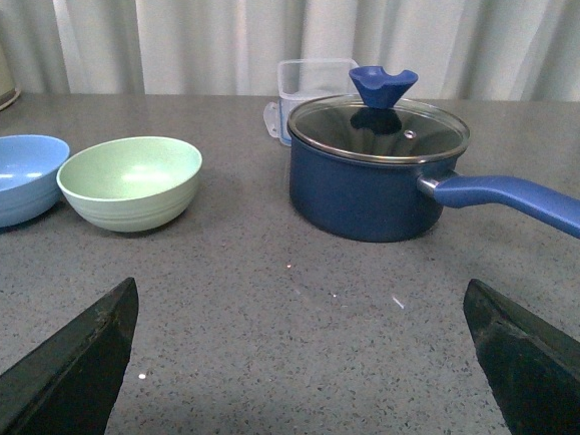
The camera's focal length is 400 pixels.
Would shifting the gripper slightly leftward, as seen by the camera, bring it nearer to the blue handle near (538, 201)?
no
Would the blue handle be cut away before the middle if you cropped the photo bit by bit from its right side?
yes
